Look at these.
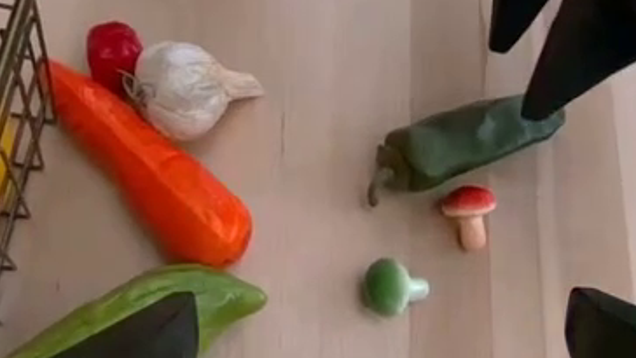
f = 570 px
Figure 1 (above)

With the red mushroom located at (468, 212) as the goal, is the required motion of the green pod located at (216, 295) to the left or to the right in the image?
right
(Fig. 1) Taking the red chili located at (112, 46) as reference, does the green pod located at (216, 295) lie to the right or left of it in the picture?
right
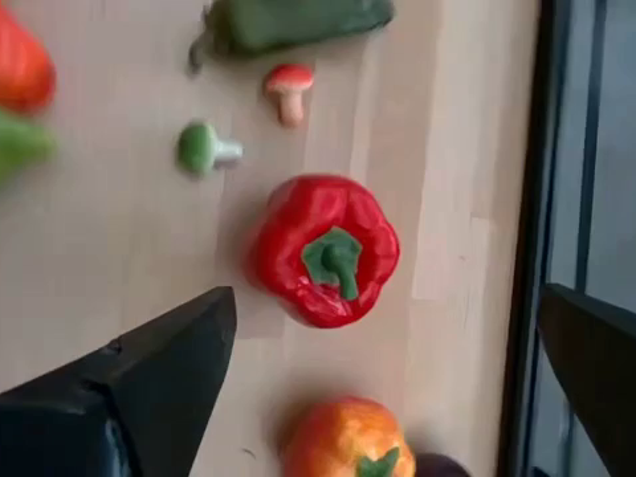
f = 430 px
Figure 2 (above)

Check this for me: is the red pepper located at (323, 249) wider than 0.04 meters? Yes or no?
yes
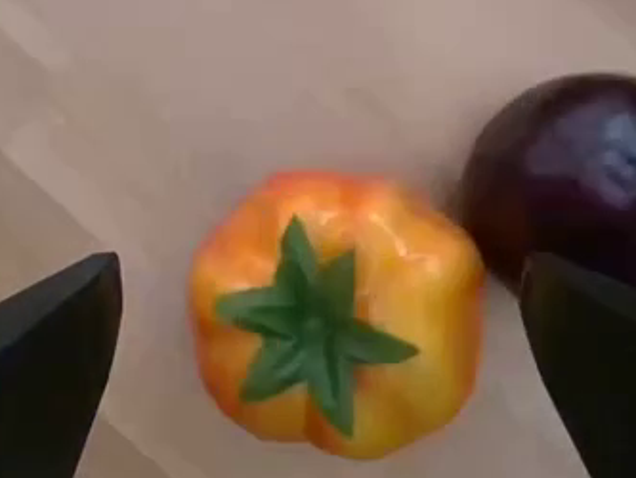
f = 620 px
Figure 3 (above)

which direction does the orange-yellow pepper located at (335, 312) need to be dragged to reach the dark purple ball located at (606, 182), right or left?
right
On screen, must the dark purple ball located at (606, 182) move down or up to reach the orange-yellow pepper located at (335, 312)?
down
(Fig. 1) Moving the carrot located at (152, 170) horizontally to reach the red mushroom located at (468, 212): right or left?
right
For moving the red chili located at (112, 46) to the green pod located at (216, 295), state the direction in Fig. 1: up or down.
down
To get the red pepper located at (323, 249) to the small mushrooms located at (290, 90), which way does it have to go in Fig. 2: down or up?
up
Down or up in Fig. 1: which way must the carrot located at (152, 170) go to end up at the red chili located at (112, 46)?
up
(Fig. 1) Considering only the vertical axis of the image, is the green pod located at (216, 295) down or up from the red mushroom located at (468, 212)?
down
